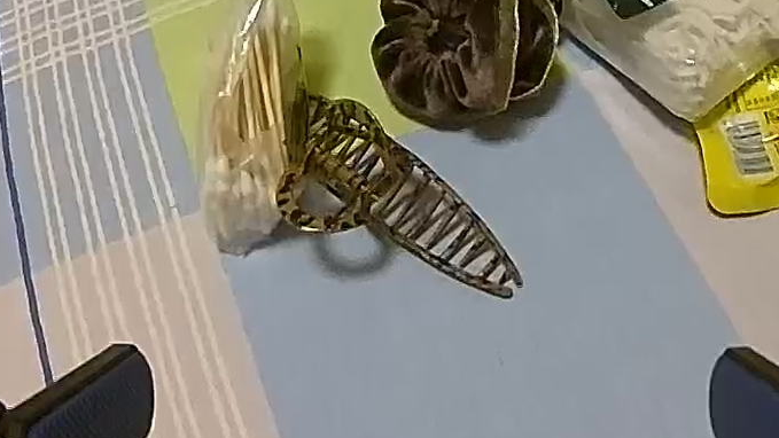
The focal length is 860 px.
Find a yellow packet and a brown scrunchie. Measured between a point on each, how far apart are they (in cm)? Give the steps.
Yellow packet: at (757, 139), depth: about 29.7 cm
Brown scrunchie: at (464, 46), depth: about 28.8 cm
Gap across the image: about 11.2 cm
Depth gap = 29.7 - 28.8 = 0.9 cm
Straight-line distance = sqrt(gap across the image^2 + depth gap^2) = sqrt(11.2^2 + 0.9^2) = 11.2 cm
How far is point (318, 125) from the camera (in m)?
0.271
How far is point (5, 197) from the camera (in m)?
0.304
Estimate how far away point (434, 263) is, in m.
0.281
